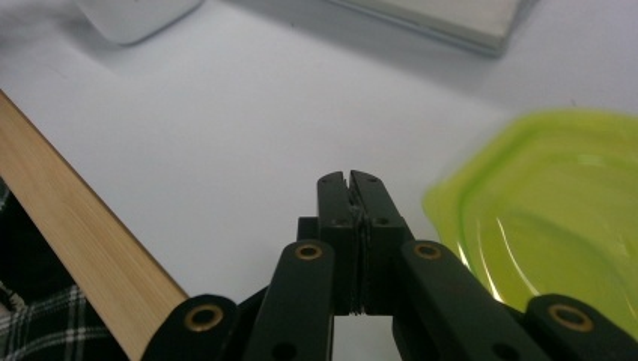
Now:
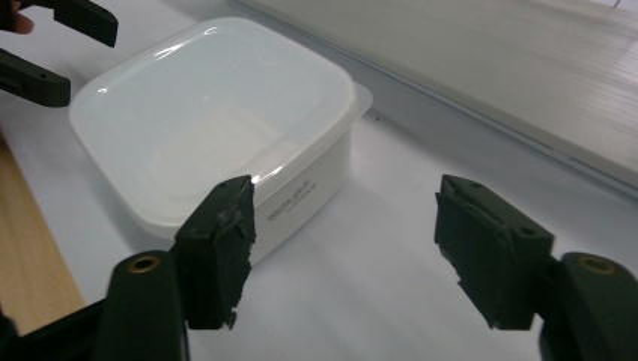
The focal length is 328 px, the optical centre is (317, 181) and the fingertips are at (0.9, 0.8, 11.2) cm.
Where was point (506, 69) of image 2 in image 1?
out of view
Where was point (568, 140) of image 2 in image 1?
[433, 16]
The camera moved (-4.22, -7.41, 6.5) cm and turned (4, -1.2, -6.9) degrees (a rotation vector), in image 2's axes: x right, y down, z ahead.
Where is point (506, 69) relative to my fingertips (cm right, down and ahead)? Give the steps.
Match in image 1: out of view, so can't triangulate
Estimated depth ~ 21.7 cm
Right of the camera = (x - centre x) * depth / focal length = (506 - 317) * 21.7 / 328 = 12.5 cm
Down from the camera = (y - centre y) * depth / focal length = (69 - 181) * 21.7 / 328 = -7.4 cm
From the fingertips = (right, down, depth) - fingertips = (12.5, -7.4, 21.7) - (0.9, 0.8, 11.2) = (11.6, -8.2, 10.5) cm
Would closing now pinch that exact spot? no
